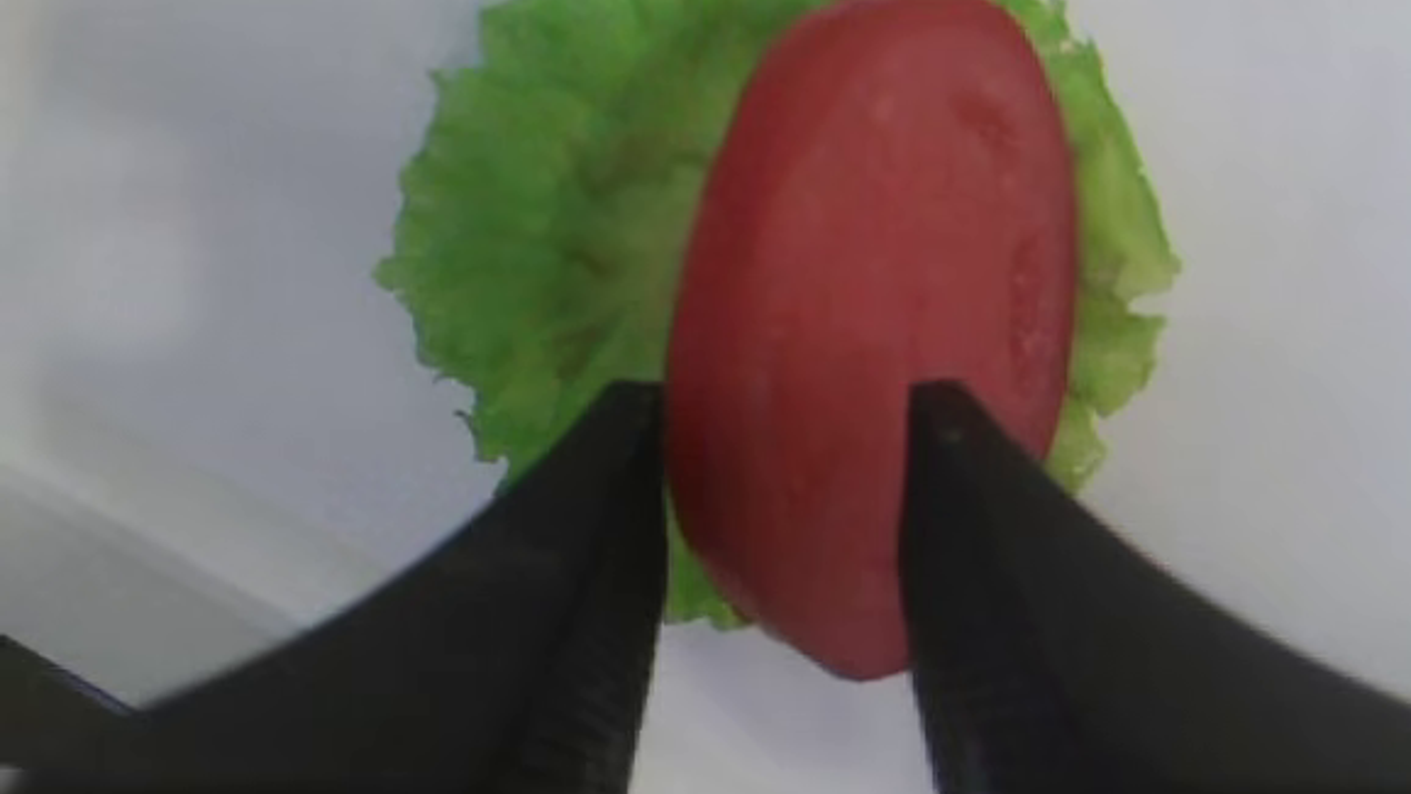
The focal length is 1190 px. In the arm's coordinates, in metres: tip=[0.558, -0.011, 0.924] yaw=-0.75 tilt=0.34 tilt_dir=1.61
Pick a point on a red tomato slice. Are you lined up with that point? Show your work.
Red tomato slice: pixel (880, 311)
Where the gripper would land: (783, 471)
Gap right in the image ≈ 0.010 m
Gap up in the image ≈ 0.017 m
Image right, in the arm's axes = (cos(yaw), sin(yaw)) = (cos(-0.75), sin(-0.75)) = (0.732, -0.682)
Image up, in the arm's axes = (-sin(yaw), cos(yaw)) = (0.682, 0.732)
Move = gap right × image right + gap up × image up = 0.010 × (0.732, -0.682) + 0.017 × (0.682, 0.732) = (0.019, 0.006) m
Goal = tip + move = (0.558, -0.011) + (0.019, 0.006) = (0.577, -0.005) m
Distance to move = √(0.019² + 0.006²) = 0.01992 m
Lined up (within 0.02 m)? 0.01992 < 0.02, so yes
